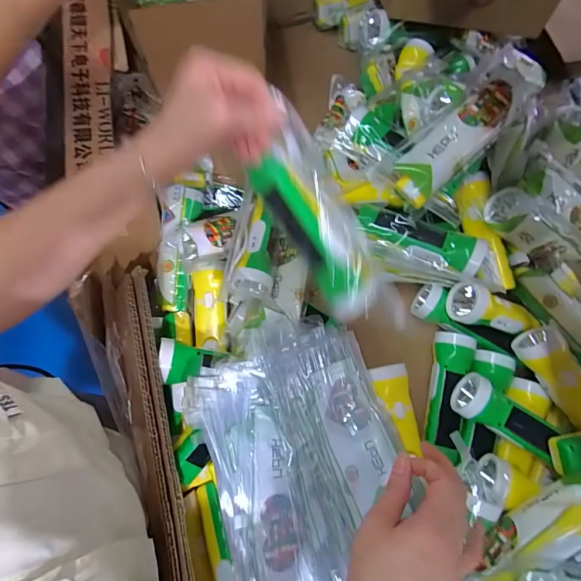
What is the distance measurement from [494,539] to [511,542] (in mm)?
17

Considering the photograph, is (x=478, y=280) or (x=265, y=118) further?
(x=478, y=280)

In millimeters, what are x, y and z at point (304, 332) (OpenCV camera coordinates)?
(17, 51, 429)

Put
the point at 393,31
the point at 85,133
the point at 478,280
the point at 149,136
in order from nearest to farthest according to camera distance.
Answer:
the point at 149,136 < the point at 85,133 < the point at 478,280 < the point at 393,31

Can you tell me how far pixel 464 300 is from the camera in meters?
0.454

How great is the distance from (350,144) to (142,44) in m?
0.314

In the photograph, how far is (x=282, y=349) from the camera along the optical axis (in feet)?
1.323

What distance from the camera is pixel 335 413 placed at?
0.422 metres

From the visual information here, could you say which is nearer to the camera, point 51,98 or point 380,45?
point 51,98

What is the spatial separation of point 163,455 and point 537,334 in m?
0.456

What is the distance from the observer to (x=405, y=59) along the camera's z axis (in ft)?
1.913

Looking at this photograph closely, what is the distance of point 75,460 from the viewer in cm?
23.9

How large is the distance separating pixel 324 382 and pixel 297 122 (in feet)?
0.923

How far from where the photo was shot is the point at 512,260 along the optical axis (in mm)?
485

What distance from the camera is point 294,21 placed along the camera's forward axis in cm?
67.1

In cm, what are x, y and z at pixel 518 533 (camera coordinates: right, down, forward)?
(22.2, 23.6, 35.0)

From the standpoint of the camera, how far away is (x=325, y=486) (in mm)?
386

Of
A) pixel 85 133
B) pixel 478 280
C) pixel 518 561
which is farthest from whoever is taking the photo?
pixel 478 280

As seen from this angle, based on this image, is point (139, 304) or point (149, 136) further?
point (139, 304)

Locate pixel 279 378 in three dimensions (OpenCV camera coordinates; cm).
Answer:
(-1.2, 9.6, 39.4)

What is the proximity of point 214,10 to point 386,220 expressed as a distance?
340 millimetres

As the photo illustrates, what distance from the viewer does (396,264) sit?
1.579 ft

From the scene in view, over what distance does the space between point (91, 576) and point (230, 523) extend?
0.166 m
